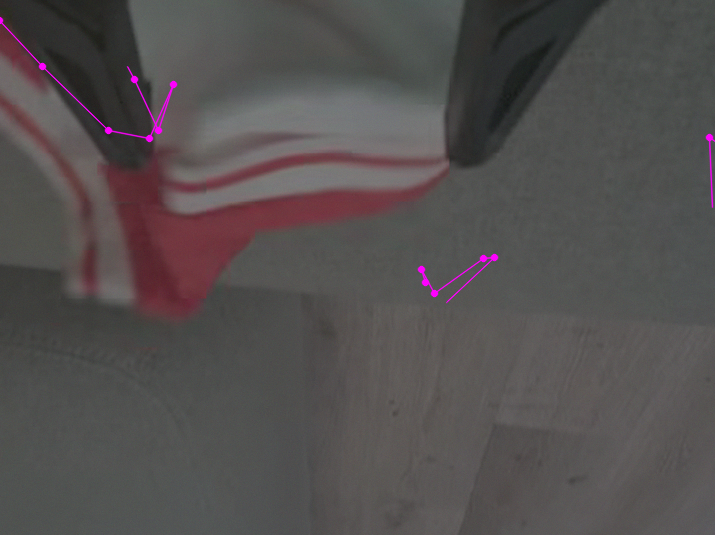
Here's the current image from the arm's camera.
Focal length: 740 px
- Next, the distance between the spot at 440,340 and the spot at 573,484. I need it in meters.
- 0.432 m or so.
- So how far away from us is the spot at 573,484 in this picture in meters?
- I'd estimate 1.222 m.
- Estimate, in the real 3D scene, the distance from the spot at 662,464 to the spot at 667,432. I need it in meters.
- approx 0.099 m
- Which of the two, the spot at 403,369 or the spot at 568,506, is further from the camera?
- The spot at 568,506, I'd say.
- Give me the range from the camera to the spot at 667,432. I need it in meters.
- Somewhere near 1.067 m.
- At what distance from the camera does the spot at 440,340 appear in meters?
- About 0.956 m from the camera.
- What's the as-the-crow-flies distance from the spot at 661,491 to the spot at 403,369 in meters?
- roughly 0.497 m
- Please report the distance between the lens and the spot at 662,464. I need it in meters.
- Looks like 1.141 m.
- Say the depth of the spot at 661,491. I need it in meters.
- Depth: 1.211 m.
